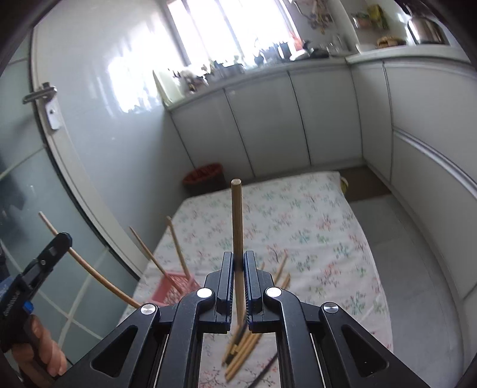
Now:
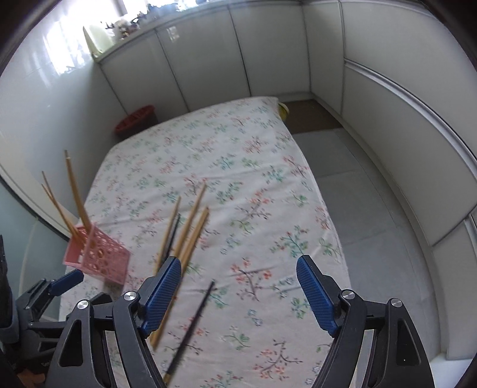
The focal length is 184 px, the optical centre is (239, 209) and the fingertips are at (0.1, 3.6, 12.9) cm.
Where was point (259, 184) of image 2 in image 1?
[330, 258]
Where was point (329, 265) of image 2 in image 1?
[378, 321]
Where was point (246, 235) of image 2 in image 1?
[320, 298]
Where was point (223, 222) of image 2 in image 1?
[302, 287]
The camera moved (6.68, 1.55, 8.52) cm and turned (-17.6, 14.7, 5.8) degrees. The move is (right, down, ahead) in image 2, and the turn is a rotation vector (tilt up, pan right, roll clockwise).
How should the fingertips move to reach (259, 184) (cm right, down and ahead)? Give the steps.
Match in image 1: (330, 258)
Lens distortion: too large to triangulate
Depth by eye ≈ 30.8 cm
Right of the camera = (x - centre x) × depth / focal length = (259 - 239) × 30.8 / 184 = 3.3 cm
Down from the camera = (y - centre y) × depth / focal length = (184 - 209) × 30.8 / 184 = -4.2 cm
From the fingertips = (right, down, depth) - fingertips = (3.3, -4.2, 30.8) - (0.1, 3.6, 12.9) = (3.2, -7.8, 17.9) cm
Between the fingers? no
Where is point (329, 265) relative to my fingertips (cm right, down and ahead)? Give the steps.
Match in image 1: (378, 321)
Lens distortion: too large to triangulate
Depth by eye ≈ 20.7 cm
Right of the camera ≈ 11.4 cm
Down from the camera ≈ 7.1 cm
From the fingertips = (right, down, depth) - fingertips = (11.4, 7.1, 20.7) - (0.1, 3.6, 12.9) = (11.3, 3.5, 7.8) cm
Between the fingers? no
